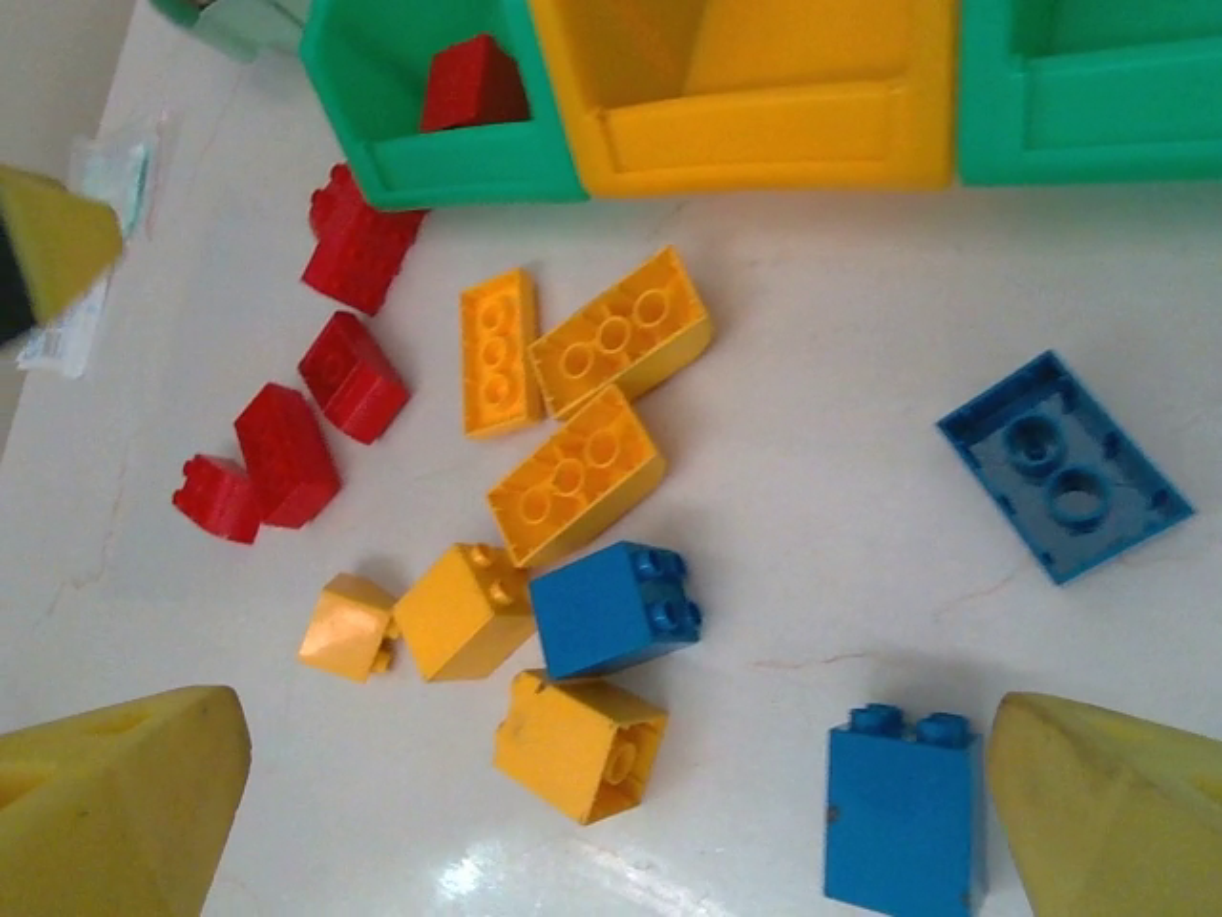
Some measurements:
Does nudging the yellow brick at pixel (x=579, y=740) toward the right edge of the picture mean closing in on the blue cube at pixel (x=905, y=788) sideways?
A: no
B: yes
B
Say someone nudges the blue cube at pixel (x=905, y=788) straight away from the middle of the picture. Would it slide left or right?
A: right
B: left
A
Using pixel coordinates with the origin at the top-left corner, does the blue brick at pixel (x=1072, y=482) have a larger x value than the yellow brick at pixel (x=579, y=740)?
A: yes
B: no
A
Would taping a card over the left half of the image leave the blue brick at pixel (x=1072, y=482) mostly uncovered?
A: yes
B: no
A
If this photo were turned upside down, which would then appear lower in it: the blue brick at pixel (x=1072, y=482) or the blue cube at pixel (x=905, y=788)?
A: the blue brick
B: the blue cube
A
